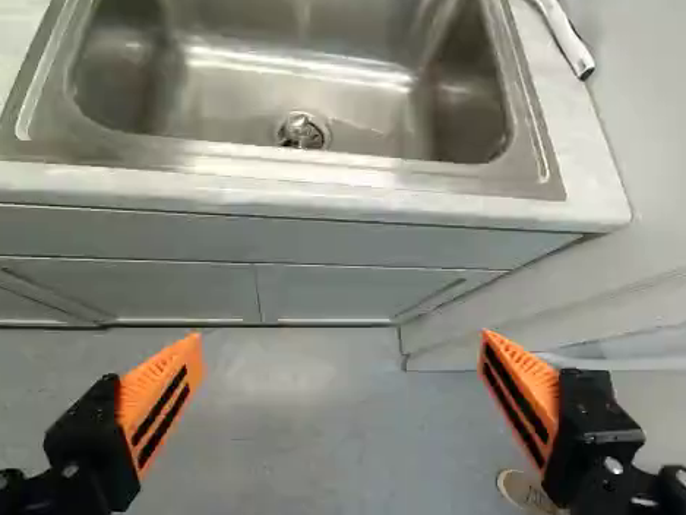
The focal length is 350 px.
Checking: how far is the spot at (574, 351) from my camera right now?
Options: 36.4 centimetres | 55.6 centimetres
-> 55.6 centimetres
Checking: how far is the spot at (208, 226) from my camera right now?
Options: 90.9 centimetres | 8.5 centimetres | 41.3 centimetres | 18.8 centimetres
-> 41.3 centimetres
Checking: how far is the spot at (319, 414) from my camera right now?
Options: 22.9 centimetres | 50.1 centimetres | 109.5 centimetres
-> 109.5 centimetres
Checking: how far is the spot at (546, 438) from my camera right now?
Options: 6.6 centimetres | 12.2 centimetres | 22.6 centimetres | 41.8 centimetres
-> 12.2 centimetres
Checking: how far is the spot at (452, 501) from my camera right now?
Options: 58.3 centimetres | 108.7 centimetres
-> 108.7 centimetres
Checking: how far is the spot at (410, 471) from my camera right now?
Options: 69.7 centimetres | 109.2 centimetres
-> 109.2 centimetres
